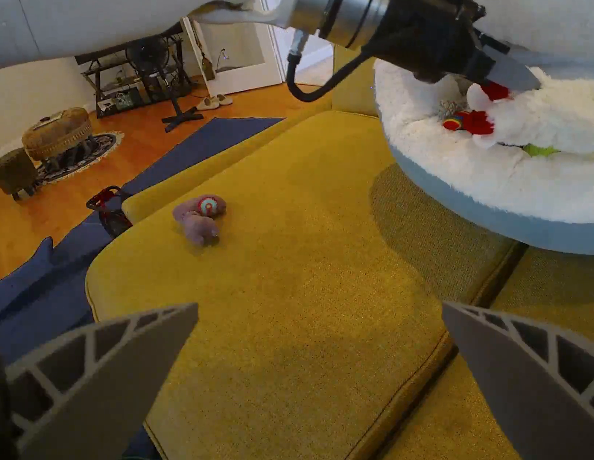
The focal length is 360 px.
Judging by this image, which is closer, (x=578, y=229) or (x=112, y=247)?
(x=578, y=229)

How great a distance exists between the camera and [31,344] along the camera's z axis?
1.460 metres

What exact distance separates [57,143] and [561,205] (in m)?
3.596

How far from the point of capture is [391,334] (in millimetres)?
383

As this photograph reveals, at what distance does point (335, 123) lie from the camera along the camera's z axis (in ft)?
2.594

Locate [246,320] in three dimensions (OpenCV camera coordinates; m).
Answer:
(-0.062, 0.109, 0.430)

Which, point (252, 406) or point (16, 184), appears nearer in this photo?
point (252, 406)

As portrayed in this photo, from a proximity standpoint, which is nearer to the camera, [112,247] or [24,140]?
[112,247]

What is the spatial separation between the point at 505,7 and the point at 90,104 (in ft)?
17.077

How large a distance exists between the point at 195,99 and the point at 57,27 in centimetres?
391.2

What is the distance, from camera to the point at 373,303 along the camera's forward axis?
0.409 meters

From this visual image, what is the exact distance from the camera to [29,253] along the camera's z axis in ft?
6.907

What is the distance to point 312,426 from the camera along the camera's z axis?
338 millimetres

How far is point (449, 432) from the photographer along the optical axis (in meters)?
0.291

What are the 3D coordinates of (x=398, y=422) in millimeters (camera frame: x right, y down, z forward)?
(102, 198, 351)

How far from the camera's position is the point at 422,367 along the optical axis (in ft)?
1.203

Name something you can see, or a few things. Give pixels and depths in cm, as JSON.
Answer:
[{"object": "purple-grey plush", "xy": [199, 220], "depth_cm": 54.5}]

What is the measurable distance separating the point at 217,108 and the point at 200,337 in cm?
325.0
